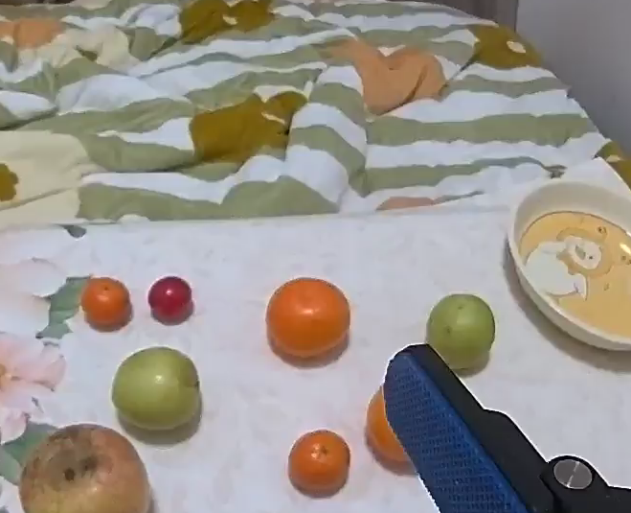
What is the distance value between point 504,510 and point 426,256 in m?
0.436

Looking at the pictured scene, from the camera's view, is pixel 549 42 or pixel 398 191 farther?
pixel 549 42

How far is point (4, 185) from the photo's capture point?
75.0cm

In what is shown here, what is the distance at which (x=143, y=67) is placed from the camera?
108.8 centimetres

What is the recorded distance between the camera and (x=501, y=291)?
19.16 inches

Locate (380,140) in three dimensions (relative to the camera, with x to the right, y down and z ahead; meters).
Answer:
(0.113, -0.188, 0.973)

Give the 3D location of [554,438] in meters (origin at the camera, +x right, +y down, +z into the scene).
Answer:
(0.180, 0.132, 0.389)

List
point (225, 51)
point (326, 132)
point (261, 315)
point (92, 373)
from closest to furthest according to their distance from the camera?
point (92, 373) < point (261, 315) < point (326, 132) < point (225, 51)

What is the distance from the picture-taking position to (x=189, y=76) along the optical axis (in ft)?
3.371

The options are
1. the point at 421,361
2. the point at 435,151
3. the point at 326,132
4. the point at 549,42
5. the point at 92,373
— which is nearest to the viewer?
the point at 421,361

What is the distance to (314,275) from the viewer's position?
0.480 meters

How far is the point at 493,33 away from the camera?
50.65 inches

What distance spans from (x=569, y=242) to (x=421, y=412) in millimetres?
481

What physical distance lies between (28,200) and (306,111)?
1.449 feet

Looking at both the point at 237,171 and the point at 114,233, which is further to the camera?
the point at 237,171

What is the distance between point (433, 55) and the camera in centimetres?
113.0

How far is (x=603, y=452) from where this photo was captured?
382mm

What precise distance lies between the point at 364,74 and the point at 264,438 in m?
0.796

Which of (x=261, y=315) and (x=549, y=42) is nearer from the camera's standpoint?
(x=261, y=315)

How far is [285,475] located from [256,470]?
0.062 feet

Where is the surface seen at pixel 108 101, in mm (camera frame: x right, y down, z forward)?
(-347, -264, 932)

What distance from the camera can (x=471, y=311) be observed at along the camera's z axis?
16.04 inches

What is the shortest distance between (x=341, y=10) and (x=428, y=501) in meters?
1.210
